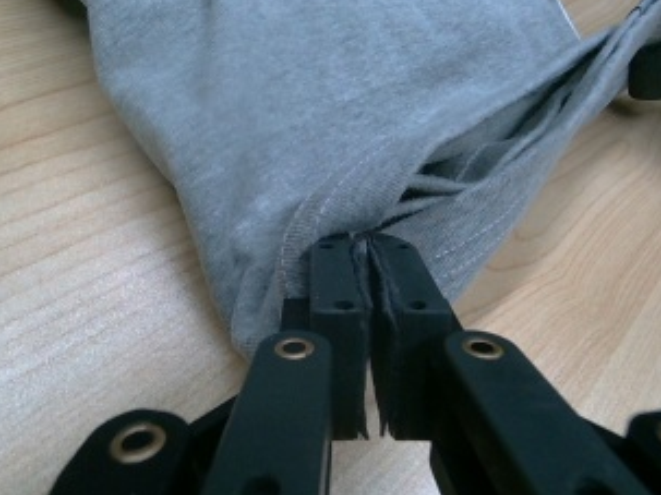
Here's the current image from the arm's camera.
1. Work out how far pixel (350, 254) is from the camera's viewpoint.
3.9 inches.
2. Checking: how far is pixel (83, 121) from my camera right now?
5.6 inches.
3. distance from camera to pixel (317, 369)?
2.6 inches.
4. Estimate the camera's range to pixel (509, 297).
6.0 inches.
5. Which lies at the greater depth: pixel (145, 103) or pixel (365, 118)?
Pixel (365, 118).
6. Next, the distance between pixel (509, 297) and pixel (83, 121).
5.7 inches.
